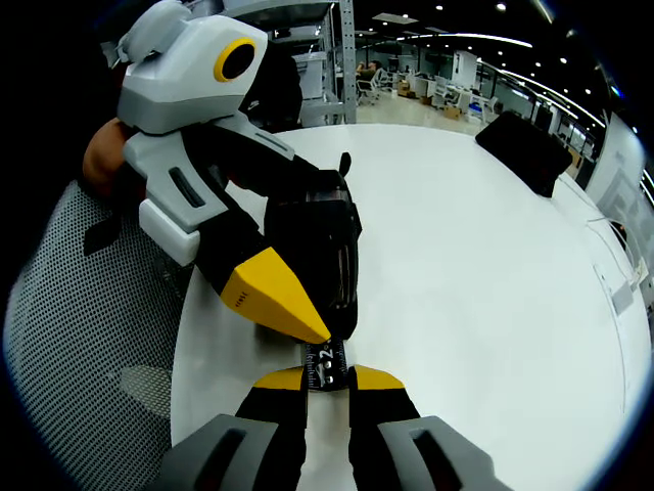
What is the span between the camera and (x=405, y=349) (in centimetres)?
13.0

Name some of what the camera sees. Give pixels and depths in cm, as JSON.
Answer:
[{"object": "case", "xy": [317, 239], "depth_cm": 10.0}, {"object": "blade", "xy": [326, 363], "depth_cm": 11.0}]

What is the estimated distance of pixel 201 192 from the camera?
0.085 metres

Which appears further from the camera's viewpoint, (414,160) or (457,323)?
(414,160)

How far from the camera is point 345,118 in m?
0.771

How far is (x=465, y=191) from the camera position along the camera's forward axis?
0.765ft

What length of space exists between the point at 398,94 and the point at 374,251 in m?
4.930

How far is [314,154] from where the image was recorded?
320 mm

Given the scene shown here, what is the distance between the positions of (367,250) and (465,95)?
4.364 m

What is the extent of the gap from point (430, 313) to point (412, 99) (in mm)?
4933

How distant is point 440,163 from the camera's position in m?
0.277

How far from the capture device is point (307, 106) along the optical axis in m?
0.775

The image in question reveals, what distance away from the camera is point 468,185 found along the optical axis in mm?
242

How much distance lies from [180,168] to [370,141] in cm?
32.0

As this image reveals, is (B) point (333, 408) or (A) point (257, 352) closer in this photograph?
(B) point (333, 408)

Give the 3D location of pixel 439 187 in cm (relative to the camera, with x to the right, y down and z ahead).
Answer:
(13.9, -8.9, 23.6)

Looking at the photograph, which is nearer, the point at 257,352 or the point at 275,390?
the point at 275,390

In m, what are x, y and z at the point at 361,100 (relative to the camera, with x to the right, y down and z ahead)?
(0.561, -2.775, 3.041)
